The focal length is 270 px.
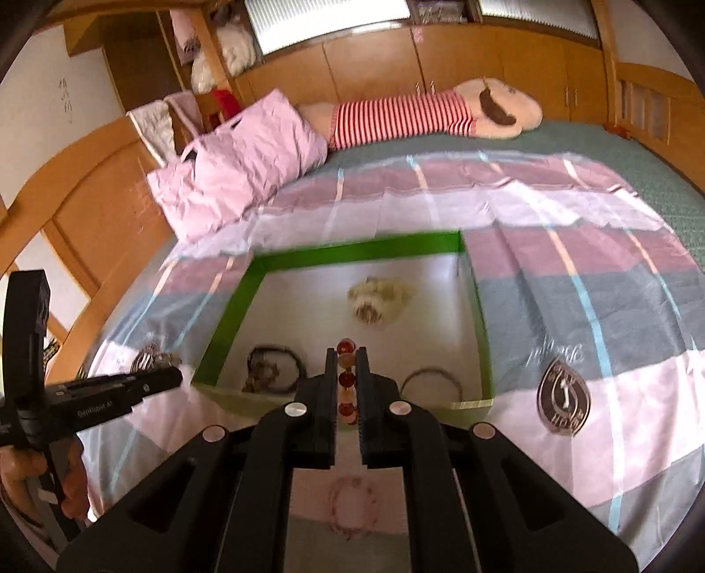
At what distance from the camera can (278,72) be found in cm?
92.1

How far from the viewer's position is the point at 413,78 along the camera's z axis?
89.0 centimetres

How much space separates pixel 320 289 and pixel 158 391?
0.872 feet

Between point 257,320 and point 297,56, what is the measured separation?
118.6 centimetres

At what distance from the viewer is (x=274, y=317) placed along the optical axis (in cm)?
37.7

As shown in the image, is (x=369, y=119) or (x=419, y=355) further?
(x=369, y=119)

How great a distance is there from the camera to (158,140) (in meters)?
0.620

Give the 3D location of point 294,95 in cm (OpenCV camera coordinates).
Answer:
(-24.2, -88.4, 100.4)

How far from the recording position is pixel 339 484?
0.653 ft

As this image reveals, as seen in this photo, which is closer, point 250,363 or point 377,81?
point 250,363

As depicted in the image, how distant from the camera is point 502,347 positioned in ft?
0.823

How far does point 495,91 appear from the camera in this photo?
0.665 metres

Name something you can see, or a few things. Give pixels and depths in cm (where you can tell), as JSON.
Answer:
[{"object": "cream watch", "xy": [377, 302], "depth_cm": 29.7}, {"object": "striped plush toy", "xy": [419, 115], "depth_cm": 80.7}, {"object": "pink pillow", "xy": [247, 163], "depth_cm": 66.8}, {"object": "pink bead bracelet", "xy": [353, 509]}, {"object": "green-walled box", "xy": [353, 254], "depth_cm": 34.2}, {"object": "black bracelet", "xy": [278, 368]}]

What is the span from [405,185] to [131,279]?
0.757 meters

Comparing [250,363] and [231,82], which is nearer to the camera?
[250,363]

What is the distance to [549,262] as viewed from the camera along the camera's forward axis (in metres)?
0.307

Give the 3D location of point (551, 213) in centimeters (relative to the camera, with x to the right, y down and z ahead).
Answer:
(36.8, -13.3, 37.6)

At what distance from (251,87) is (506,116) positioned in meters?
1.105
